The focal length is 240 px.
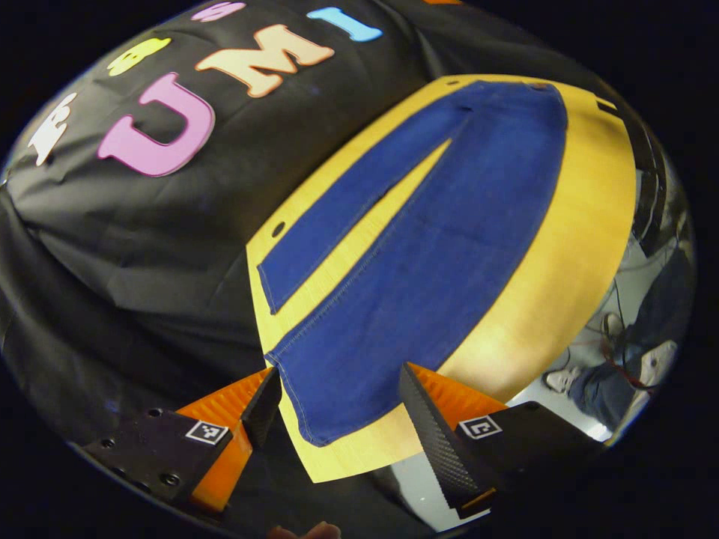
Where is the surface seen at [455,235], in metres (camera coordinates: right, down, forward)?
(0.121, -0.048, 0.280)

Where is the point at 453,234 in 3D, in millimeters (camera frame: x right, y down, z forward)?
(118, -49, 282)

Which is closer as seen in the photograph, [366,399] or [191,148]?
[366,399]

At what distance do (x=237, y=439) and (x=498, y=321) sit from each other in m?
0.23

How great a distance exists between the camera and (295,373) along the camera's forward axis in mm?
309

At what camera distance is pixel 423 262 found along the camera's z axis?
291mm

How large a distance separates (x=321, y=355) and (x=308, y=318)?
0.08 meters

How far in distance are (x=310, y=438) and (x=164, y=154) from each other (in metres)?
0.70

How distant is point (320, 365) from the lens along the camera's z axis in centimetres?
29.7

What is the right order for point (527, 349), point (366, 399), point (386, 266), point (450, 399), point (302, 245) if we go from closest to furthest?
point (450, 399), point (527, 349), point (366, 399), point (386, 266), point (302, 245)

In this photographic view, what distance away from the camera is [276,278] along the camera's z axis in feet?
1.63

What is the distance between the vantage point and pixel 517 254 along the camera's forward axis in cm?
21.5

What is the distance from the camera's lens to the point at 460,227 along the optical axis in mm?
281

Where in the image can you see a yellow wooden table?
[568,248]

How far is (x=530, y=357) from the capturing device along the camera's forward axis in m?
0.16

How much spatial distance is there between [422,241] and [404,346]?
15.4 centimetres

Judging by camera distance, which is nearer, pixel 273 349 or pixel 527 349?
pixel 527 349

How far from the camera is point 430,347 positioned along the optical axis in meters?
0.23
